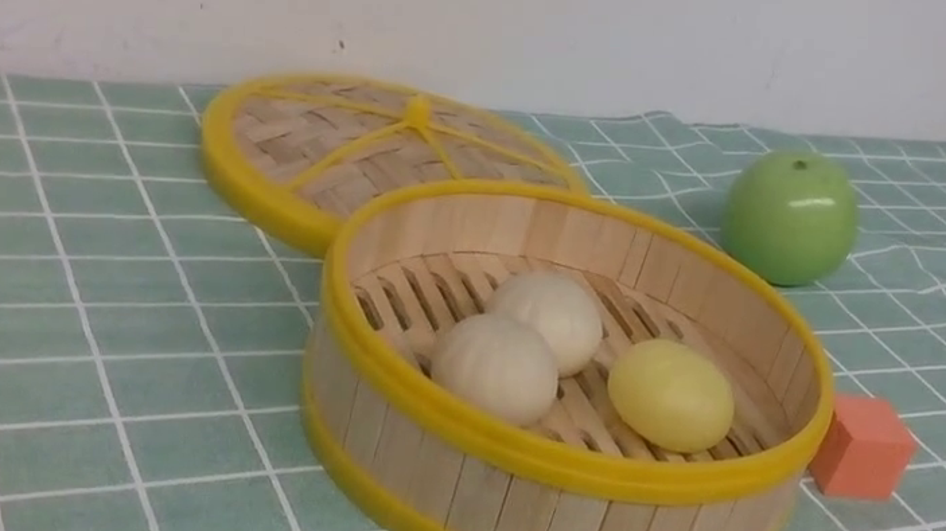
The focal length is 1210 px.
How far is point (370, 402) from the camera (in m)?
0.441
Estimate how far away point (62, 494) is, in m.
0.423
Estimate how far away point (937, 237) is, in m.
0.883
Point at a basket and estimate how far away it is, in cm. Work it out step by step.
Pixel: (583, 516)
Endpoints: (317, 320), (803, 471)
Size in the image = √((803 − 317)² + (471 − 320)²) = 509 px
Physical size ≈ 19.5 cm
Distance from the camera = focal length × physical size / size in the image = 1210 × 19.5 / 509 = 46.4 cm
